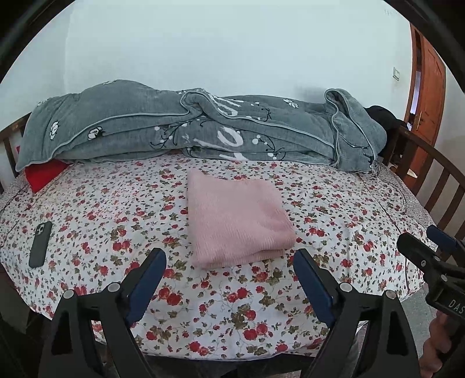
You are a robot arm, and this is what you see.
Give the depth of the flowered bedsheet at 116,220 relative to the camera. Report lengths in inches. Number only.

14.2

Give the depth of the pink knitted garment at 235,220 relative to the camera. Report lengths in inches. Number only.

12.5

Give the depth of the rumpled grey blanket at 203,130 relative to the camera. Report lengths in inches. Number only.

22.7

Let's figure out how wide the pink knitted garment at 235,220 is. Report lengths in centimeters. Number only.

18.9

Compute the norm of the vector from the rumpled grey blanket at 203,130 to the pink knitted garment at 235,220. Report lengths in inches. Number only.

15.5

